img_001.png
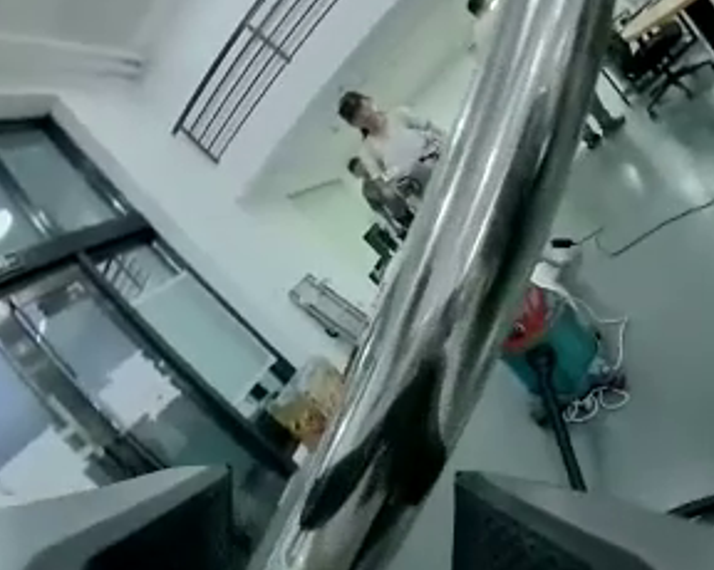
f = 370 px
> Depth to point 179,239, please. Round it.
The range from the camera to point 179,239 is 3.5 m.
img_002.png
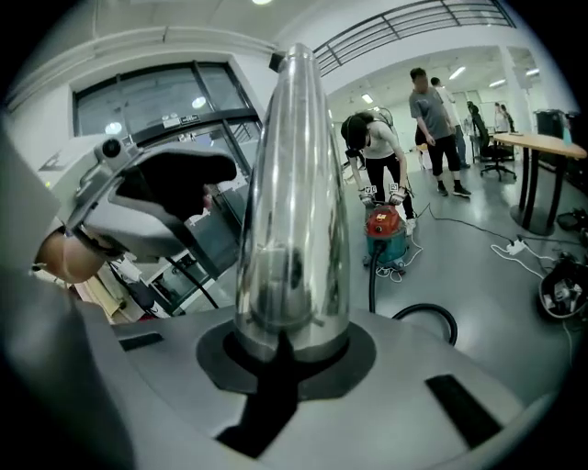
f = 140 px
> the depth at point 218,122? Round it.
Point 218,122 has a depth from the camera of 2.2 m.
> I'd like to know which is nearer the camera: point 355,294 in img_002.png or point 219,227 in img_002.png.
Between point 355,294 in img_002.png and point 219,227 in img_002.png, the one that comes first in depth is point 355,294 in img_002.png.
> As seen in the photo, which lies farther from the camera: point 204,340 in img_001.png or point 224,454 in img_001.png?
Between point 204,340 in img_001.png and point 224,454 in img_001.png, the one lying at greater depth is point 204,340 in img_001.png.
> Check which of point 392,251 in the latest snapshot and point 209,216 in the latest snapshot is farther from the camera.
When point 392,251 in the latest snapshot and point 209,216 in the latest snapshot are compared by camera distance, the farther is point 209,216 in the latest snapshot.
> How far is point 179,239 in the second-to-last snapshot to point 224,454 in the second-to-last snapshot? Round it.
The real-world distance between point 179,239 in the second-to-last snapshot and point 224,454 in the second-to-last snapshot is approximately 2.2 m.
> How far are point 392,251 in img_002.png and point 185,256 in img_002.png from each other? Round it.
The distance separating point 392,251 in img_002.png and point 185,256 in img_002.png is roughly 2.7 m.
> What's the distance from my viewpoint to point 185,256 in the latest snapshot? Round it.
The distance between the lens and point 185,256 in the latest snapshot is 1.9 m.
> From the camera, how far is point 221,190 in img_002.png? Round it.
The distance between the lens and point 221,190 in img_002.png is 2.3 m.
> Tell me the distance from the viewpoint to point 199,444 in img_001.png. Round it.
Point 199,444 in img_001.png sits 2.5 m from the camera.
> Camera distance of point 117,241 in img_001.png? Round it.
Point 117,241 in img_001.png has a depth from the camera of 3.2 m.
